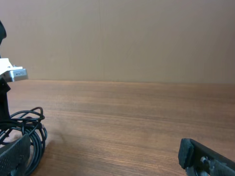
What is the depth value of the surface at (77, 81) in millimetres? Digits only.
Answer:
681
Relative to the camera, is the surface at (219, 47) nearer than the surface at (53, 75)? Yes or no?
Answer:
Yes.
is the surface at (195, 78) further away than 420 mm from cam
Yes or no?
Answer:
Yes.
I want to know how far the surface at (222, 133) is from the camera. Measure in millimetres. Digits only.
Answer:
360
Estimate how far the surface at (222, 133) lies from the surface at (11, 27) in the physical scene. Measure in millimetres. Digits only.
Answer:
827
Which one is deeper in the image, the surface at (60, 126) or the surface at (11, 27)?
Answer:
surface at (11, 27)
